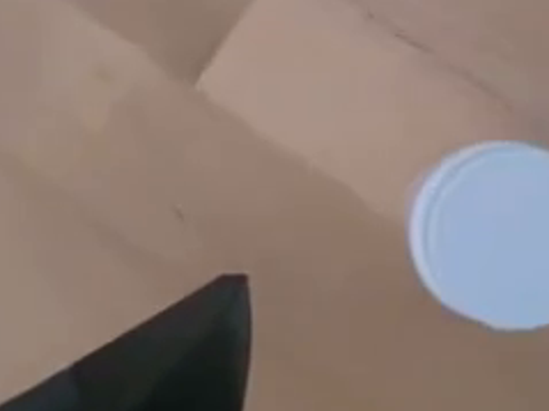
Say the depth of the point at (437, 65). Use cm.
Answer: 20.9 cm
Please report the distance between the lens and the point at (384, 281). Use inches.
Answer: 8.4 in
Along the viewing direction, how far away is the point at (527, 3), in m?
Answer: 0.204 m
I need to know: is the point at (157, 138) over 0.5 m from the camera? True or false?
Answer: False
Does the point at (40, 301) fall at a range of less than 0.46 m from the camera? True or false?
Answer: True
